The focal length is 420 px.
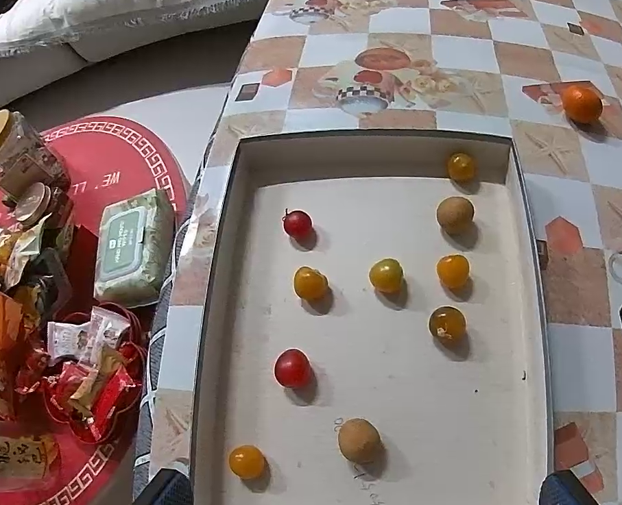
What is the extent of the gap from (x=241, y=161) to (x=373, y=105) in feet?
0.430

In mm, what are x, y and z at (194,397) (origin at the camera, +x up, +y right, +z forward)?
(-82, -71, 234)

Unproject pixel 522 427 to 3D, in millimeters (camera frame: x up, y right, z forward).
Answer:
(-105, 132, 223)

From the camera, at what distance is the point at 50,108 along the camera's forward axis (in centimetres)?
143.1

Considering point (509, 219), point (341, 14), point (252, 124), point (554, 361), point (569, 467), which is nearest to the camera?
point (569, 467)

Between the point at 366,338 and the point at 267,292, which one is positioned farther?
the point at 267,292

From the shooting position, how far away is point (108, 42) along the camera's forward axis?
116.6 cm

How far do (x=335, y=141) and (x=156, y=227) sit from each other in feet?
0.996

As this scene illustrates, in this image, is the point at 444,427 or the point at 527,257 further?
the point at 527,257

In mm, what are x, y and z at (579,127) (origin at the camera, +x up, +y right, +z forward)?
(132, 240, 328)

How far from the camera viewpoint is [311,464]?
0.234 m

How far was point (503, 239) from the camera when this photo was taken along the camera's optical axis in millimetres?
285

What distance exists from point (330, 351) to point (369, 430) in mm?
61

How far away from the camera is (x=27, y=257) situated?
1.642ft

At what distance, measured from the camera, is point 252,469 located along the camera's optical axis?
227 mm

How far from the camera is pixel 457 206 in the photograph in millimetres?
275

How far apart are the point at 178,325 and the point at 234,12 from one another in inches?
42.39

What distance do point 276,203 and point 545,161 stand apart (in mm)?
224

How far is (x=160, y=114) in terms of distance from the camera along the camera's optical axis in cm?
123.7

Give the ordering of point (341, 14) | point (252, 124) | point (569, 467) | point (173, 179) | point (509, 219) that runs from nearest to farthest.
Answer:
point (569, 467) < point (509, 219) < point (252, 124) < point (341, 14) < point (173, 179)

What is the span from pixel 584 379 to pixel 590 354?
1.9cm

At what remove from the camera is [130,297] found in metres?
0.496

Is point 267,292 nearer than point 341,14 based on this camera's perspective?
Yes
